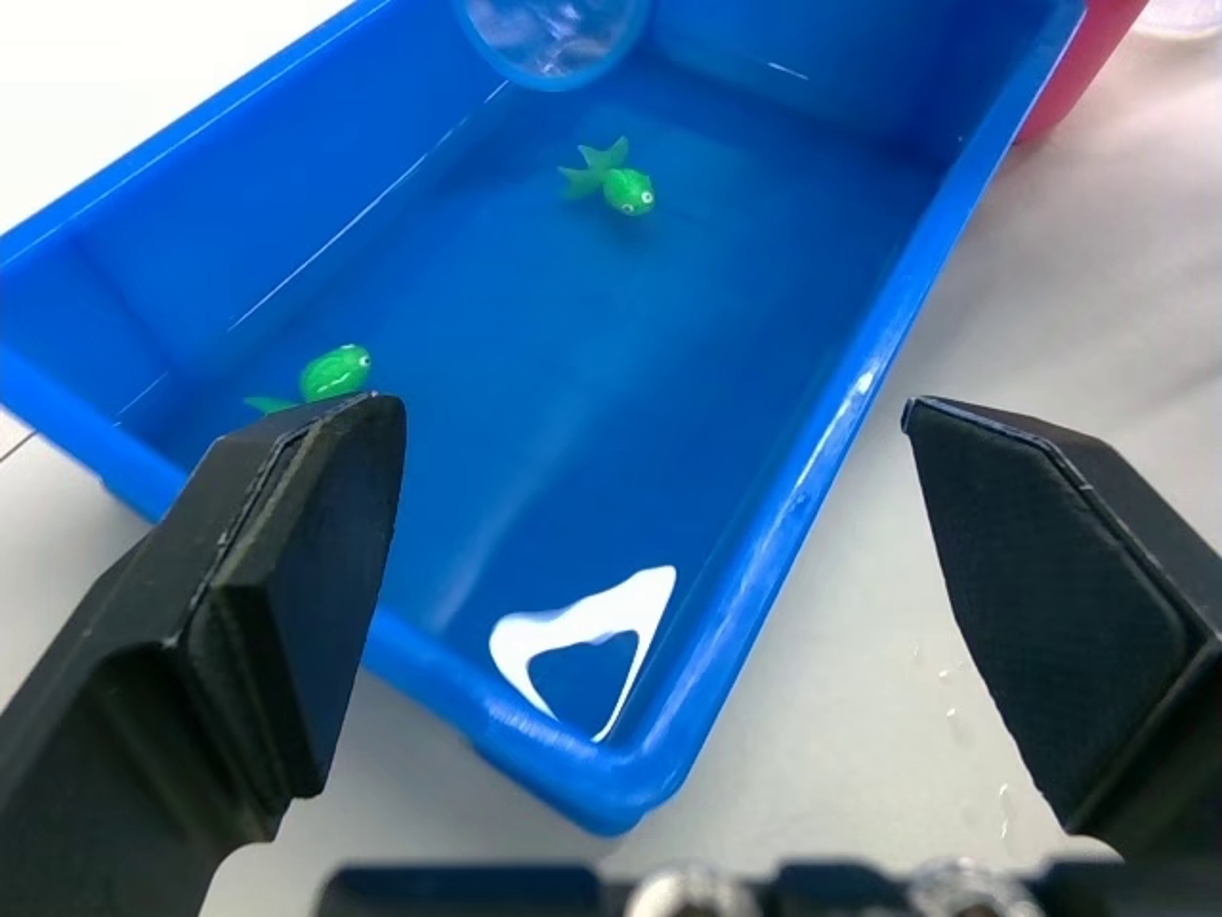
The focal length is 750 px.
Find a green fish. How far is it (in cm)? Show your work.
Pixel: (625, 186)
Edges: (566, 189), (644, 173)
Apparent size = √((644 - 566)² + (189 - 173)²) = 80 px
Physical size ≈ 3.0 cm
Depth = focal length · physical size / apparent size = 750 · 3.0 / 80 = 28.1 cm
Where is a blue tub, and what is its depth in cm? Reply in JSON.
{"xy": [638, 396], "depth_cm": 23.8}
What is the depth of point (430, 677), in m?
0.13
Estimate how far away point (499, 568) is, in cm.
20.4
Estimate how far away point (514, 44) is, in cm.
24.7
